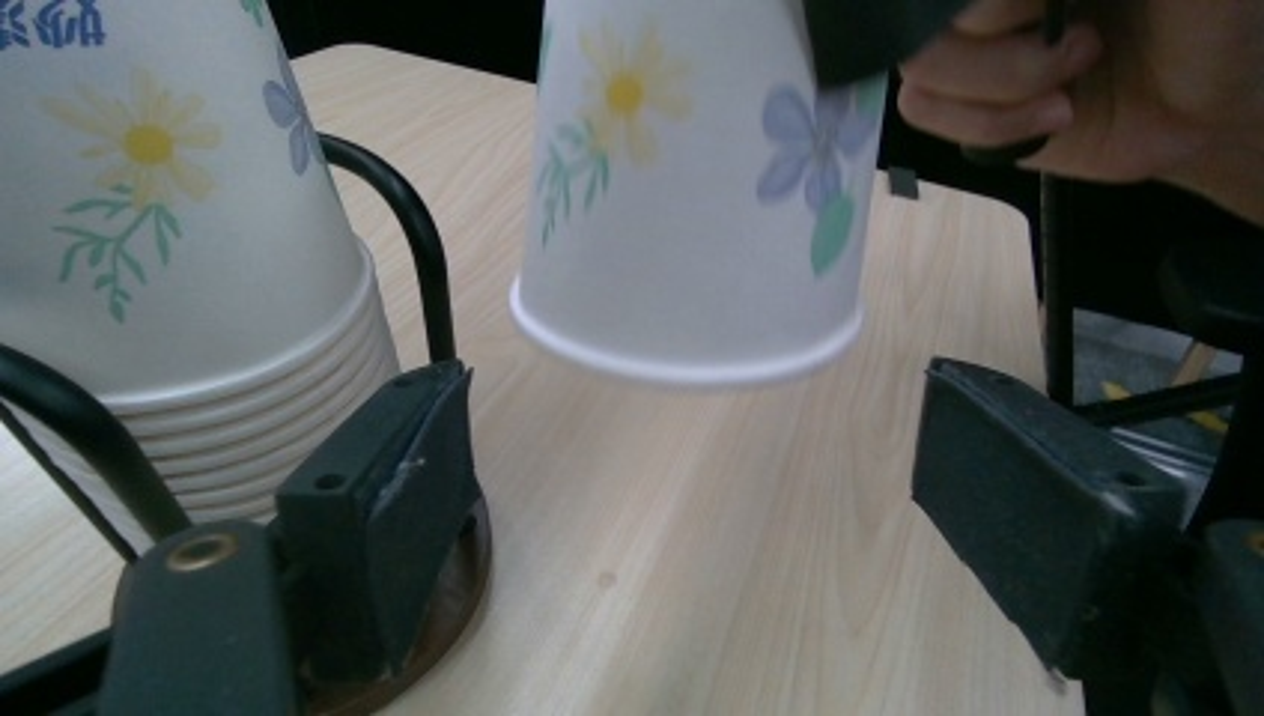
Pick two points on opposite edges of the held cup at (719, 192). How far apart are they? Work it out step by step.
Actual size ~ 5.7 cm
Edge pixels: (535, 173), (864, 208)
Apparent size = sqrt((864 - 535)**2 + (208 - 173)**2) = 331 px
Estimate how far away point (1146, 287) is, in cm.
138.7
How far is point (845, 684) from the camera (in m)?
0.198
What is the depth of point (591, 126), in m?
0.102
